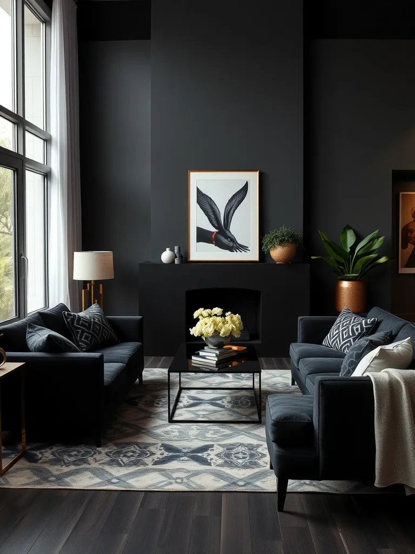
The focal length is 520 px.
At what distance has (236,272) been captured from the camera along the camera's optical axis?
614 centimetres

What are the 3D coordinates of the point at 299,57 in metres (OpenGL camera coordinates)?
(1.11, 2.65, -6.29)

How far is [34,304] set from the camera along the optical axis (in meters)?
5.83

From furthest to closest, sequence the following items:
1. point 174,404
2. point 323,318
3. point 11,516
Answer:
point 323,318
point 174,404
point 11,516

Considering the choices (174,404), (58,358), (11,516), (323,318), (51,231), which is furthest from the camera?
(51,231)

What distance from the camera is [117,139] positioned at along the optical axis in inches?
269

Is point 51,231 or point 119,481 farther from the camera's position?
point 51,231

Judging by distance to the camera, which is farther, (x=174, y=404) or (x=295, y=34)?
(x=295, y=34)

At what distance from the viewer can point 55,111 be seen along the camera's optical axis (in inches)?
237

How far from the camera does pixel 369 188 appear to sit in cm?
661

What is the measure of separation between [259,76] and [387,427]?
4974 mm

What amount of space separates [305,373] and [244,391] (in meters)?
0.92

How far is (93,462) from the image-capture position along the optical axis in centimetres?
318

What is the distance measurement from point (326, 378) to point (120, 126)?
17.1 feet

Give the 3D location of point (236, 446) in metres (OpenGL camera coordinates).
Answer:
(0.19, -1.12, -3.43)

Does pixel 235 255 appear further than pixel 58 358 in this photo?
Yes

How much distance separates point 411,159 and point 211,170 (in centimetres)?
253

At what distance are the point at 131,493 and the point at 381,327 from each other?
2291mm

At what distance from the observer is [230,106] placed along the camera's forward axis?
20.8 ft

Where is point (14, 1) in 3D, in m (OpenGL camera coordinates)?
(-1.94, 2.77, -5.24)

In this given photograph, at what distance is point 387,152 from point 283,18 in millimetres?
2068

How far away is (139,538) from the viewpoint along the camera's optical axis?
235 centimetres

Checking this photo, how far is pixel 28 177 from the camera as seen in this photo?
5.64 m
